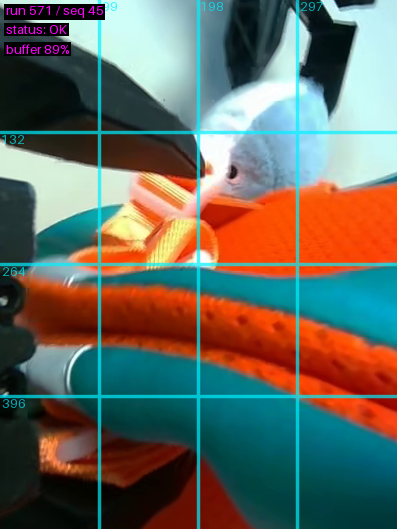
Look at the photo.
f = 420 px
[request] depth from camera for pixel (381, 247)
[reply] 4.7 inches
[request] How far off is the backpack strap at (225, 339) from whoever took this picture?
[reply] 2.7 inches
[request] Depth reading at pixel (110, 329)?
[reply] 3.3 inches
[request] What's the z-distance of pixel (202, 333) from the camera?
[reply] 2.8 inches
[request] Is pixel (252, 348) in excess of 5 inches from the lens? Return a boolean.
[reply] false
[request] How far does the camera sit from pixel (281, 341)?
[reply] 2.6 inches
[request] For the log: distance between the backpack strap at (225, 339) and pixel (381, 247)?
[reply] 2.8 inches
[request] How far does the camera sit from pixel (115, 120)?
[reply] 3.6 inches
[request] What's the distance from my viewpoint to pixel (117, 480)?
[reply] 3.3 inches
